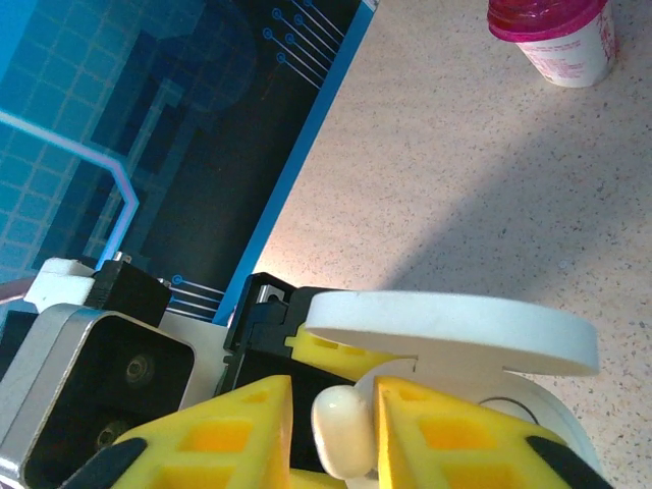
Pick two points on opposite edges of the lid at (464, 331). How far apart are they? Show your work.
Real span ~ 5.4 cm
Edge pixels: (306, 321), (596, 341)
Span in pixels = sqrt((596 - 306)**2 + (341 - 321)**2) = 291 px
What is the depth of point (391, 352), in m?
0.10
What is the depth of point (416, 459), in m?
0.06
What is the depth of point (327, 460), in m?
0.09
